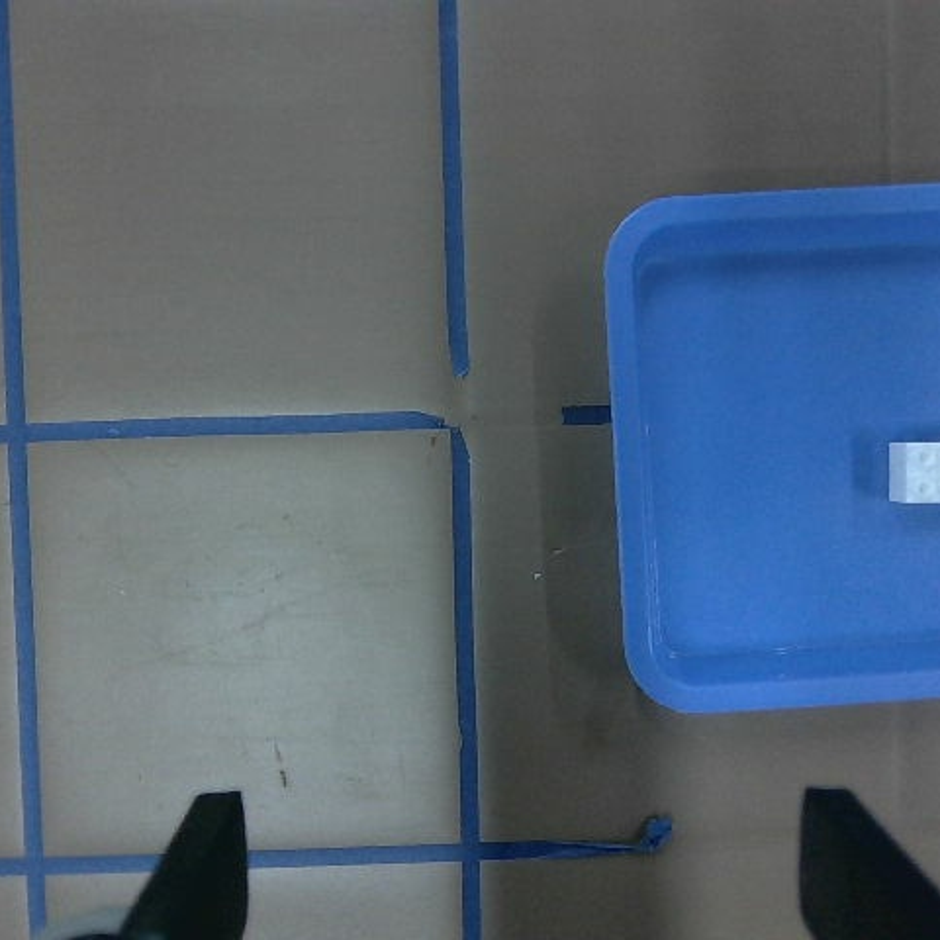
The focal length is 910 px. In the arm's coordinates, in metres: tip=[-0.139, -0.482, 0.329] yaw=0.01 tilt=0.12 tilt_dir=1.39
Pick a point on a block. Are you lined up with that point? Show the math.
Block: pixel (925, 470)
Where the gripper would land: (471, 583)
Offset right in the picture ~ 0.241 m
Offset up in the picture ~ 0.058 m
Picture right, in the arm's axes = (cos(yaw), sin(yaw)) = (cos(0.01), sin(0.01)) = (1.000, 0.010)
Picture up, in the arm's axes = (-sin(yaw), cos(yaw)) = (-0.010, 1.000)
Move = offset right * picture right + offset up * picture up = 0.241 * (1.000, 0.010) + 0.058 * (-0.010, 1.000) = (0.240, 0.060) m
Target = tip + move = (-0.139, -0.482) + (0.240, 0.060) = (0.101, -0.422) m
Distance to move = sqrt(0.240**2 + 0.060**2) = 0.247 m
Lined up (within 0.02 m)? 0.247 >= 0.02, so no
